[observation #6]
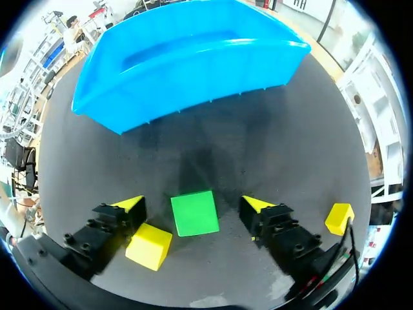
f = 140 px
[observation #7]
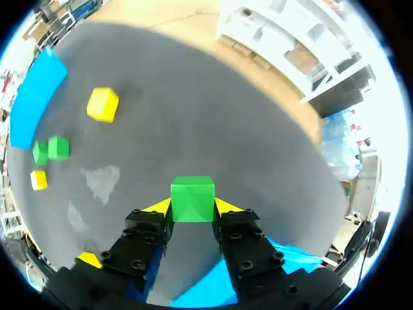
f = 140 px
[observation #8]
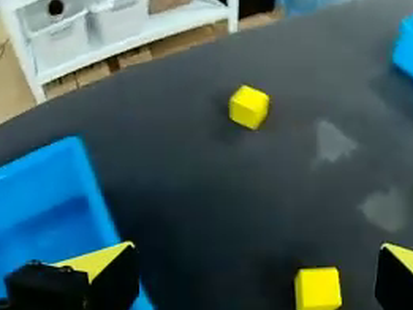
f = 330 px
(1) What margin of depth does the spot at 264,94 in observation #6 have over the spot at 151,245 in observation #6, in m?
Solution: About 0.055 m.
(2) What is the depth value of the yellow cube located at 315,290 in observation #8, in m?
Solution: 0.227 m or so.
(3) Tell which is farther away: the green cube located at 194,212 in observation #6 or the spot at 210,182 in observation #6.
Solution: The spot at 210,182 in observation #6 is the farther one.
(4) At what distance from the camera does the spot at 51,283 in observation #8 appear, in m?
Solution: About 0.073 m from the camera.
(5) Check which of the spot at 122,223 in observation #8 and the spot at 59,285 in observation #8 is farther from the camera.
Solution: The spot at 122,223 in observation #8 is the farther one.
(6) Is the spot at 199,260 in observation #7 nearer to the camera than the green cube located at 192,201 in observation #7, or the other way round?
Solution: Going with the green cube located at 192,201 in observation #7.
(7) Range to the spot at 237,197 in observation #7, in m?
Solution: I'd estimate 0.164 m.
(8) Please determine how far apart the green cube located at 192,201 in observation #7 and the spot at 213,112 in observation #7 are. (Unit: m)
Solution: I'd say 0.117 m.
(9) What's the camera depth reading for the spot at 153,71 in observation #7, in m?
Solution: About 0.171 m.
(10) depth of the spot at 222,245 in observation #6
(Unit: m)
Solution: It's 0.100 m away.
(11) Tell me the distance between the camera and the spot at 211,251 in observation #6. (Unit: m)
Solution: Its depth is about 0.099 m.
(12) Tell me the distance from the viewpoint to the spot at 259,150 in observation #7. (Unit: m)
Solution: That's 0.172 m.
